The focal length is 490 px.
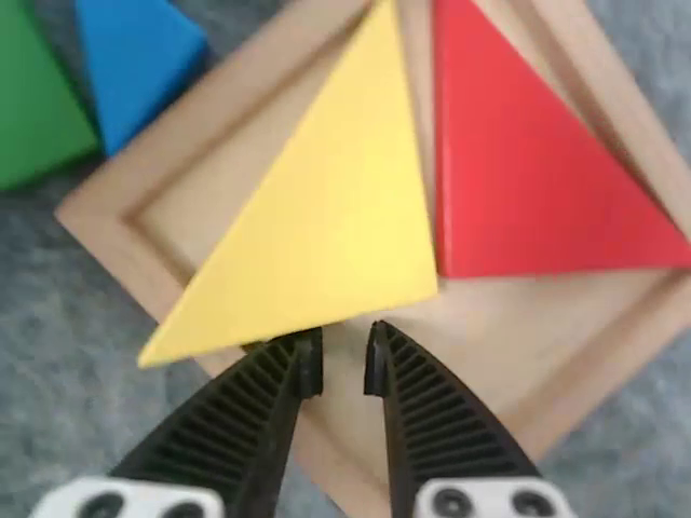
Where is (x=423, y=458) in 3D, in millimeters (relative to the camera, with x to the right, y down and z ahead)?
(12, 35, 85)

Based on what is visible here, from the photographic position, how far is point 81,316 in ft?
0.386

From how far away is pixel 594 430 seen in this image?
0.456 feet

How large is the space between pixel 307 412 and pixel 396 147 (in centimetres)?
6.8

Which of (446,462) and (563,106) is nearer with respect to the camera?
(446,462)

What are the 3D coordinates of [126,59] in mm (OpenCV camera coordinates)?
(-49, -43, 105)

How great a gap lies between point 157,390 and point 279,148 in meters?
0.067

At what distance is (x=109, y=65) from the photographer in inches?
4.14

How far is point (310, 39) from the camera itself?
0.369 ft

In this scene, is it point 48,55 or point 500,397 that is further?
point 500,397

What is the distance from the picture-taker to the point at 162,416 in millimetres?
123

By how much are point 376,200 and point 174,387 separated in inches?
2.72

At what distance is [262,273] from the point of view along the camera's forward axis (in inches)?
4.21

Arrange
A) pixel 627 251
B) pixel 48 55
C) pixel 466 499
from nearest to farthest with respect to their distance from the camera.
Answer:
pixel 466 499 < pixel 48 55 < pixel 627 251

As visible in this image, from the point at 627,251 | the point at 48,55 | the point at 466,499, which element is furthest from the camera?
the point at 627,251

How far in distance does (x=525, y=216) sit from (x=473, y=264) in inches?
0.68

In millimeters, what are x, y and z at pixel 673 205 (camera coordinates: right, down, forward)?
(81, -14, 125)

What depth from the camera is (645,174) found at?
123 mm

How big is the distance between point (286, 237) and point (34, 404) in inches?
2.98

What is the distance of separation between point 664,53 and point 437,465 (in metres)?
0.122

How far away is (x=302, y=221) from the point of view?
4.26 inches

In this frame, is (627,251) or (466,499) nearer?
(466,499)

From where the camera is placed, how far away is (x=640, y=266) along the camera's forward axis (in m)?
0.125
